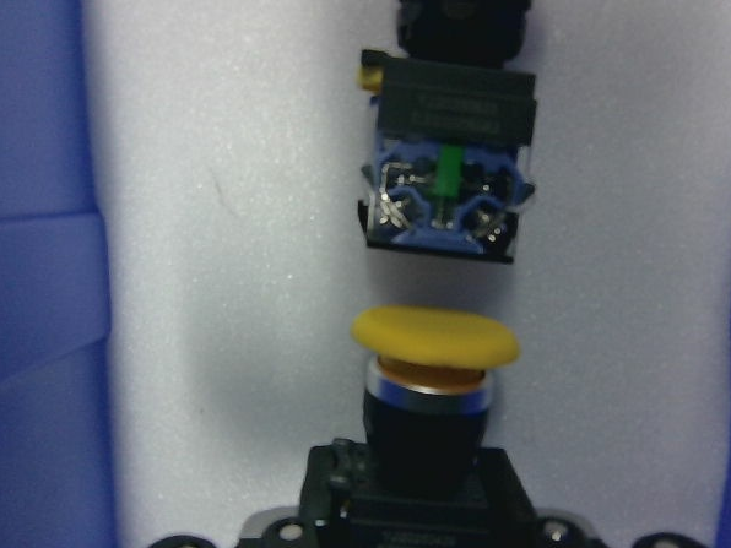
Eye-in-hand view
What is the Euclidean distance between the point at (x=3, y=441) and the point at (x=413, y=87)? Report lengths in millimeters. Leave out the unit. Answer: 109
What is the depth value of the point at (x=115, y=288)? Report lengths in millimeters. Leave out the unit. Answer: 153
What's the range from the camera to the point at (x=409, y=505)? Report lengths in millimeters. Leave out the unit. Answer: 122
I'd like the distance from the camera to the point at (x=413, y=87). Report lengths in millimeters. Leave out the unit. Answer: 116
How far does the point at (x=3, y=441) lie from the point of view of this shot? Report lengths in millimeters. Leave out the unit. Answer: 114
